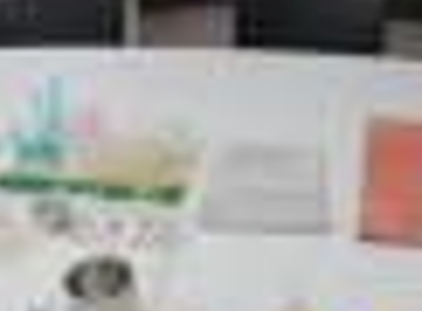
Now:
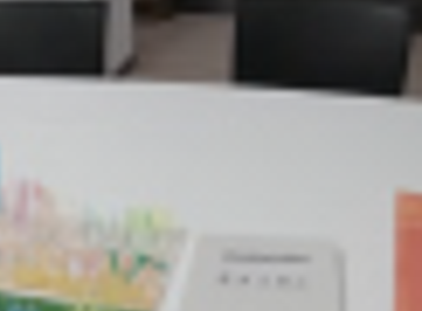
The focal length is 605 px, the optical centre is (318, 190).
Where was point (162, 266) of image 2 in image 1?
[190, 161]
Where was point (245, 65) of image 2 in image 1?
[246, 36]
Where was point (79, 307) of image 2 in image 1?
[131, 185]
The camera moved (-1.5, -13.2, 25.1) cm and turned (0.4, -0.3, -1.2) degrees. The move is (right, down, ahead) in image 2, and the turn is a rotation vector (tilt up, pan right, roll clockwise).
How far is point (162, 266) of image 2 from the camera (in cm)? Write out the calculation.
In image 1: (190, 161)
Lens distortion: too large to triangulate
Estimated depth ≈ 67.3 cm
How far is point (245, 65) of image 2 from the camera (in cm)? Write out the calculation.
In image 1: (246, 36)
Lens distortion: too large to triangulate
Estimated depth ≈ 178.8 cm
